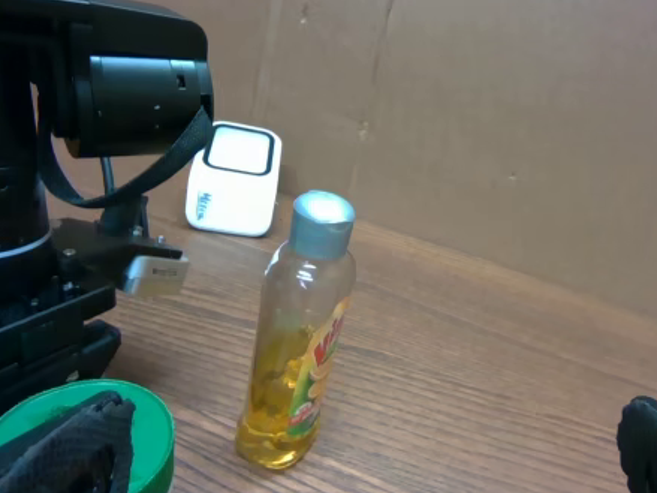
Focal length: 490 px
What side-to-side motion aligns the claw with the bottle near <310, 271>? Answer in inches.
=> 1.5 inches to the left
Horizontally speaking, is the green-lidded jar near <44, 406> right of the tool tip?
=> no
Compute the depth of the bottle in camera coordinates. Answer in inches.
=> 9.4 inches
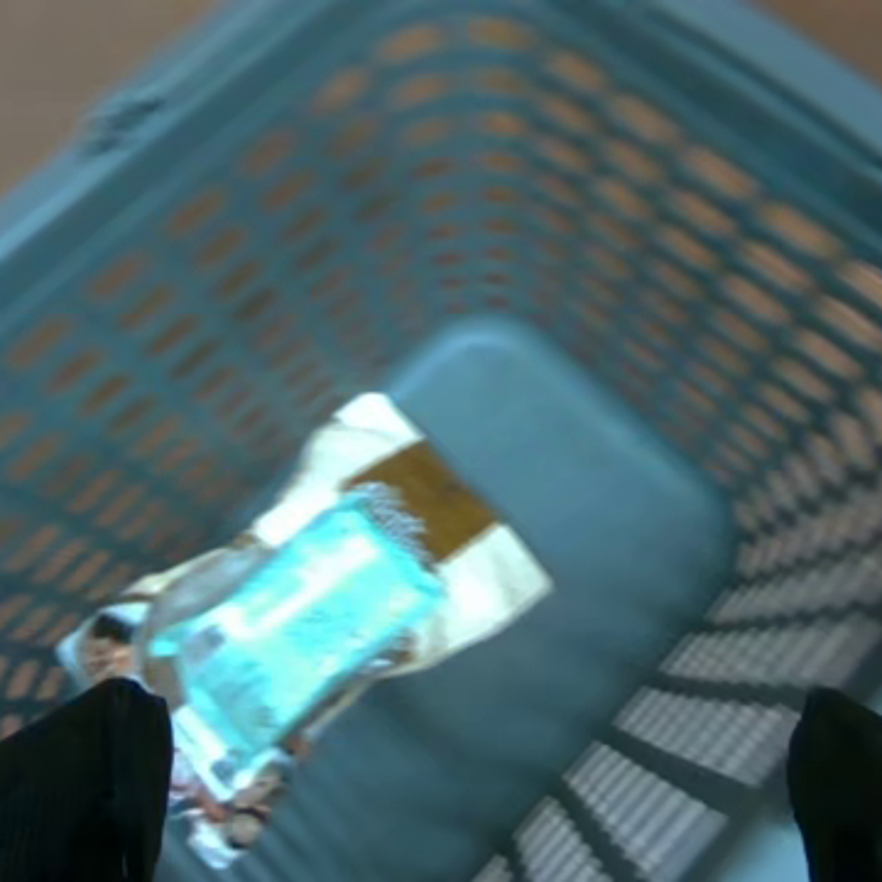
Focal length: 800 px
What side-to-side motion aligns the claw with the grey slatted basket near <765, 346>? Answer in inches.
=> 4.8 inches to the right
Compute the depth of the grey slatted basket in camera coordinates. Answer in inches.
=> 13.0 inches
